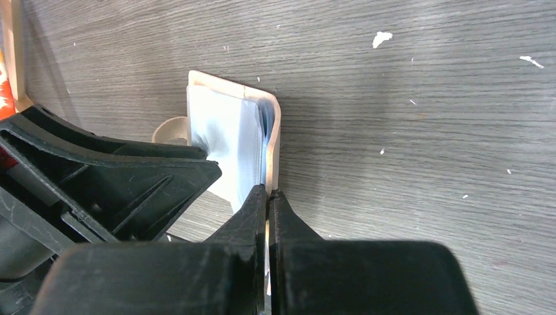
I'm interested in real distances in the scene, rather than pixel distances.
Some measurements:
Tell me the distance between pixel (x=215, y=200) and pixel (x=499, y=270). 8.4 inches.
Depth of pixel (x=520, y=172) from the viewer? 5.4 inches.
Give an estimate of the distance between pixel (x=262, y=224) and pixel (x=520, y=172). 5.2 inches.
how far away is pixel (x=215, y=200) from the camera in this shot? 10.6 inches.
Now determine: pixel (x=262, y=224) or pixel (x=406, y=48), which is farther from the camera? Pixel (x=406, y=48).
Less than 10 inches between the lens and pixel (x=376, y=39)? Yep.
